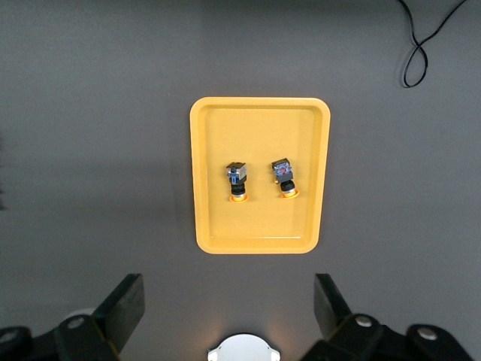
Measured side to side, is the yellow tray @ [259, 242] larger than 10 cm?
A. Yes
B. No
A. Yes
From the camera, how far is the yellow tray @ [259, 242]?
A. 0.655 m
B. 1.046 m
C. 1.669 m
A. 0.655 m
